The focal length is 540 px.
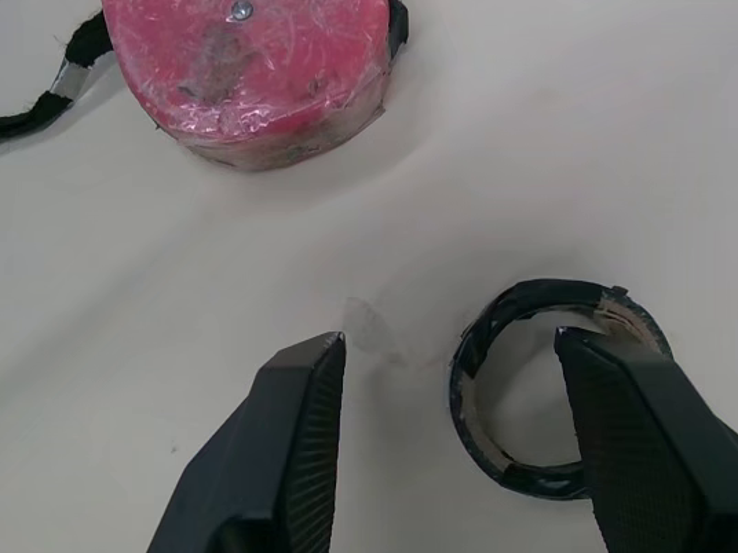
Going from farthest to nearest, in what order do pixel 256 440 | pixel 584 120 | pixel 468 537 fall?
pixel 584 120, pixel 468 537, pixel 256 440

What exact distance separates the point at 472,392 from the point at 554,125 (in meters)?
0.06

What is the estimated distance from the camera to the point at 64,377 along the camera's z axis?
0.401 feet

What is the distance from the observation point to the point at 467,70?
125 millimetres

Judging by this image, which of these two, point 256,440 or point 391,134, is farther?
point 391,134

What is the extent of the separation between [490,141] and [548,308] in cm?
4.1

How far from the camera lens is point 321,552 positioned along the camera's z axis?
0.07 m

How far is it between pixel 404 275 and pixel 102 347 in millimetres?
69

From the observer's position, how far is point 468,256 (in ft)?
0.38

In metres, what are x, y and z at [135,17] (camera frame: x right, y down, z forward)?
(-0.048, -0.053, 0.115)

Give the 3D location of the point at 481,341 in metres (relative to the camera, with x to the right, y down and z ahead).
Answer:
(0.022, 0.013, 0.103)

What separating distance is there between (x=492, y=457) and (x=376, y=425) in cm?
2.4

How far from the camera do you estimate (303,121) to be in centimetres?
10.9

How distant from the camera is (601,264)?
4.27 inches

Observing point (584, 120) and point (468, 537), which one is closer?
point (468, 537)

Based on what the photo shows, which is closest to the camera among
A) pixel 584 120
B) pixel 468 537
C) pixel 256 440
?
pixel 256 440

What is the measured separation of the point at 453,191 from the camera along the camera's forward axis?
4.68 inches

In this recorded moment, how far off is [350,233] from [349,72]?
0.03 m

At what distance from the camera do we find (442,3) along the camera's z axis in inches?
5.06

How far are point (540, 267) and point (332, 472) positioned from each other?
0.06 metres

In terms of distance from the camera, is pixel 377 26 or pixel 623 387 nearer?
pixel 623 387

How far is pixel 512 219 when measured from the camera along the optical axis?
11.5 centimetres

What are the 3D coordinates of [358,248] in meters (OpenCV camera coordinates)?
(-0.002, -0.006, 0.119)
